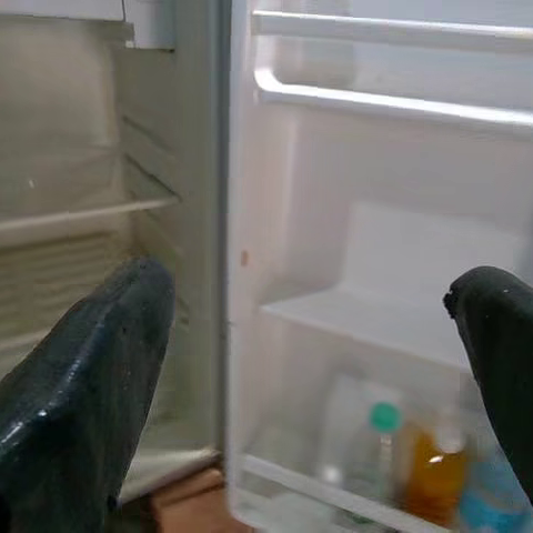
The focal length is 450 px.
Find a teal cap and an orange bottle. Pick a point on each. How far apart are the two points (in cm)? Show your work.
Teal cap: pixel (386, 419), depth ≈ 47.7 cm
Orange bottle: pixel (439, 471), depth ≈ 46.1 cm
Difference across the image ≈ 7.0 cm
Depth difference = 47.7 − 46.1 = 1.6 cm
Total distance = √(difference across the image² + depth difference²) = √(7.0² + 1.6²) = 7.2 cm
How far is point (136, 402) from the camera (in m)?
0.078
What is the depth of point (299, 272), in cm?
43.3
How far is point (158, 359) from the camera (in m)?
0.091
